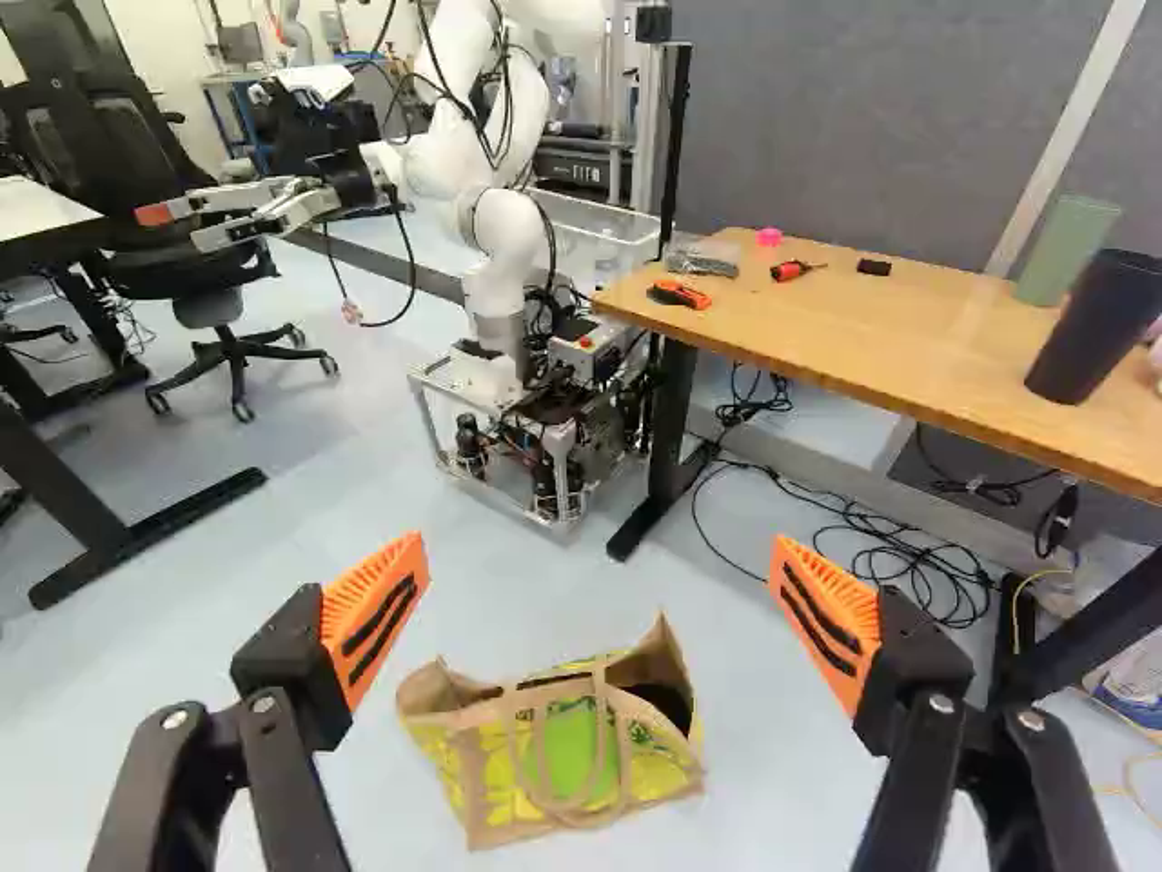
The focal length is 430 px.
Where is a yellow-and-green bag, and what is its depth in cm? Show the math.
Pixel: (578, 751)
Edge pixels: (430, 761), (697, 705)
Size in pixels = √((697 - 430)² + (761 - 705)²) = 273 px
Actual size ≈ 46.2 cm
Distance from the camera = focal length · actual size / size in pixels = 430 · 46.2 / 273 = 72.8 cm
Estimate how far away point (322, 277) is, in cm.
284.2
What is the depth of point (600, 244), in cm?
105.8
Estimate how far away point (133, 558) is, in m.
1.199
